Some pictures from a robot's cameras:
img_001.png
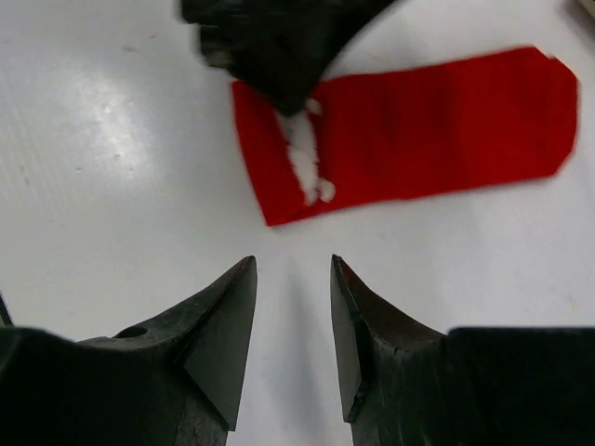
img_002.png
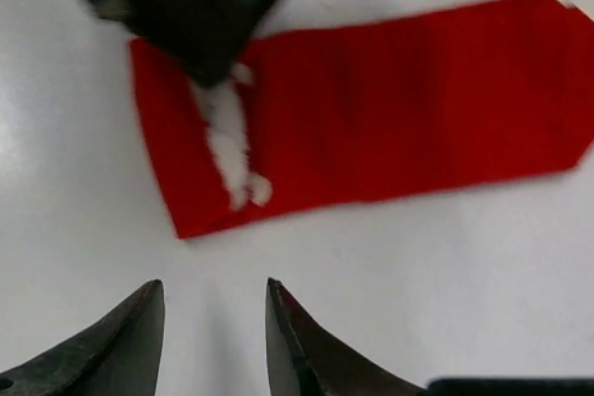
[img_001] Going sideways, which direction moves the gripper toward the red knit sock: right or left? right
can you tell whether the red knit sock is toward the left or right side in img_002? right
